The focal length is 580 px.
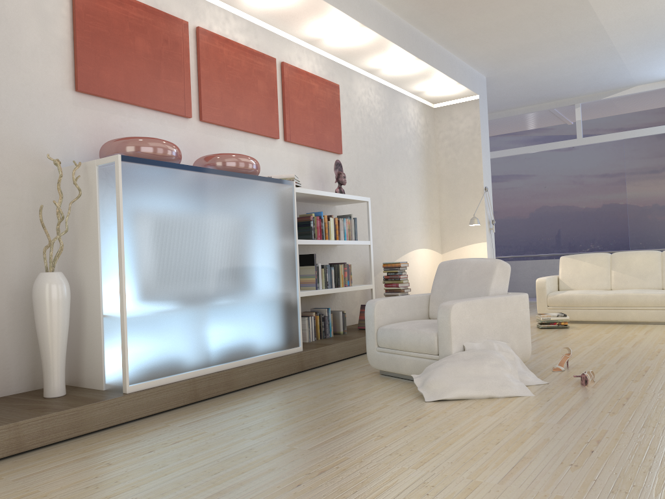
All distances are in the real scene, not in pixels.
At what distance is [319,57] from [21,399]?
4.55 metres

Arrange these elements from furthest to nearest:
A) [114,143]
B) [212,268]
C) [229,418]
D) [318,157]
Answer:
1. [318,157]
2. [212,268]
3. [114,143]
4. [229,418]

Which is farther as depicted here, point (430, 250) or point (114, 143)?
point (430, 250)

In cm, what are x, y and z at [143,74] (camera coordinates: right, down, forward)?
(-142, -132, 433)

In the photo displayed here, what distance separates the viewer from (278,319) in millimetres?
4483

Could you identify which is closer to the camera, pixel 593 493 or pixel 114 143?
pixel 593 493

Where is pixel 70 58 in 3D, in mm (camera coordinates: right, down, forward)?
(-1770, -1292, 3890)

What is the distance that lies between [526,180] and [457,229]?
737cm

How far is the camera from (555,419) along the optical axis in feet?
9.81

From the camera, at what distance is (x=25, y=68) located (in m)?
3.63

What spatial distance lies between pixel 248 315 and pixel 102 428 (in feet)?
4.36

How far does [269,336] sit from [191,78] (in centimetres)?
222

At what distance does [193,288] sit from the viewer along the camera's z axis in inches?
149

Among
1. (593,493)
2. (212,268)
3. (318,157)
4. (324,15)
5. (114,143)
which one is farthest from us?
(318,157)

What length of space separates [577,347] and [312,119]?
344 cm

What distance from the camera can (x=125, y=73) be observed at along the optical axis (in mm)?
4200

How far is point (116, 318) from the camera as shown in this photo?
3396mm

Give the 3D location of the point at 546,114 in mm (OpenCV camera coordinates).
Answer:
(3999, -2531, 10763)

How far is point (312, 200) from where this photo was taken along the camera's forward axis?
5808mm

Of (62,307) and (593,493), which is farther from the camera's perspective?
(62,307)

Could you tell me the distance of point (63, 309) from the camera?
3336mm

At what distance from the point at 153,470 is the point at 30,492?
47 centimetres

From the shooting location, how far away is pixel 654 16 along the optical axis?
672 centimetres
